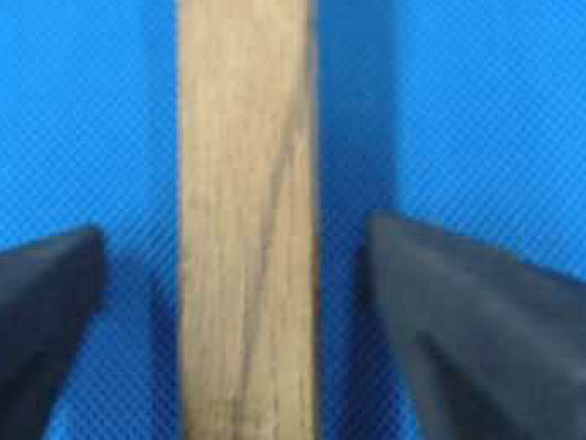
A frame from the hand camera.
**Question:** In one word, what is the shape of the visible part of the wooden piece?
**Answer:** Rectangular

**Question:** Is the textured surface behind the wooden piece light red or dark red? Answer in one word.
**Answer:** Blue

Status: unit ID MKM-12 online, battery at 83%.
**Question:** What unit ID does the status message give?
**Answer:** The unit ID is MKM-12.

**Question:** Judging by depth only, is the spot at pixel x=129, y=308 nearer to the viewer than the spot near x=248, y=165? (Y/N)
**Answer:** N

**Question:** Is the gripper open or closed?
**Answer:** It is open

